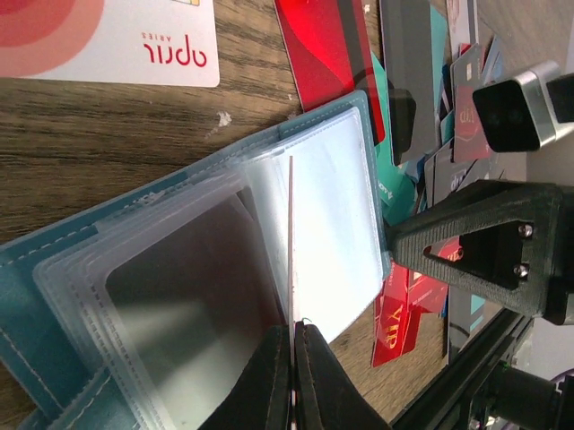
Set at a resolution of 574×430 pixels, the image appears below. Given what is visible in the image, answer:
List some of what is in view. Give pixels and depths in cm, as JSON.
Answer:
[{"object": "thin credit card", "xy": [291, 233], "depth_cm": 12.7}, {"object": "red blot", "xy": [45, 31], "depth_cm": 7.9}]

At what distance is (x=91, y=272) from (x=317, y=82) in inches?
4.38

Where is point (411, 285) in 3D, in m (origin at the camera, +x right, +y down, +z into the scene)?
(0.079, 0.044, 0.230)

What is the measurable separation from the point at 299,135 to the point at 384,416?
0.21 m

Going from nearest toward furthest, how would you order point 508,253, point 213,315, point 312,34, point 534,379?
point 213,315 < point 312,34 < point 508,253 < point 534,379

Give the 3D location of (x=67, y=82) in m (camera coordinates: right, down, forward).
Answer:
(-0.054, -0.033, 0.084)

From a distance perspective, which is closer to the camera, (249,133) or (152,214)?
(152,214)

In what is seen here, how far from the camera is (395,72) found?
0.19 m

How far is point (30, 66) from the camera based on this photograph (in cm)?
7.8

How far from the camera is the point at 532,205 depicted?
170 mm

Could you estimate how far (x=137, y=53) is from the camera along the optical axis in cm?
9.4

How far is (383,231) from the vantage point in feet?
0.62

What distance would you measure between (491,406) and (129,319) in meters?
0.47

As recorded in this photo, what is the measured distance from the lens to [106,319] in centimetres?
8.6

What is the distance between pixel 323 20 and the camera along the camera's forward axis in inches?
5.66

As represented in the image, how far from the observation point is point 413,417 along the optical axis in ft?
0.98

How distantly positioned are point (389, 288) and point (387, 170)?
0.237ft

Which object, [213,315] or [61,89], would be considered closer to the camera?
[61,89]
